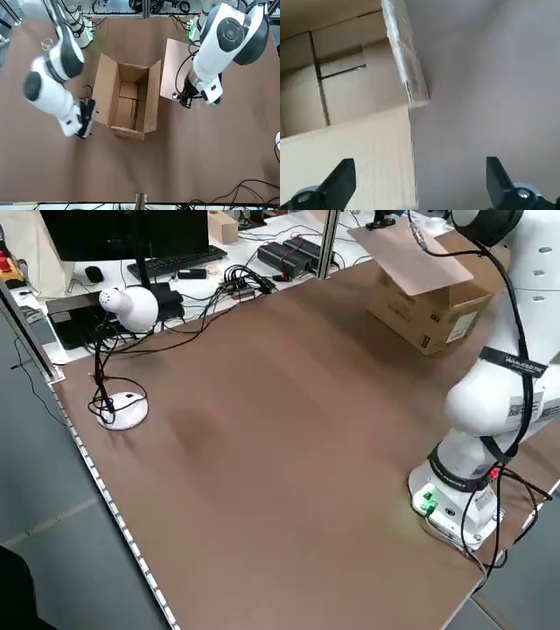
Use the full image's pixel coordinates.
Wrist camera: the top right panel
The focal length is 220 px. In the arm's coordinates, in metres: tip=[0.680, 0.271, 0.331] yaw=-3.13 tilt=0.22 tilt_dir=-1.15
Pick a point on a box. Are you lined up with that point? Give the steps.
Box: pixel (336, 73)
Going straight down, the gripper lands at: (445, 119)
Offset right in the picture ≈ -0.240 m
Offset up in the picture ≈ 0.101 m
Picture right, in the arm's axes = (cos(yaw), sin(yaw)) = (cos(-3.13), sin(-3.13)) = (-1.000, -0.012)
Picture up, in the arm's axes = (-sin(yaw), cos(yaw)) = (0.012, -1.000)
Move = offset right × picture right + offset up × picture up = -0.240 × (-1.000, -0.012) + 0.101 × (0.012, -1.000) = (0.241, -0.098) m
Goal = tip + move = (0.680, 0.271) + (0.241, -0.098) = (0.921, 0.173) m
Length of the move = √(0.241² + (-0.098)²) = 0.260 m
Lined up (within 0.02 m)? 0.260 ≥ 0.02, so no
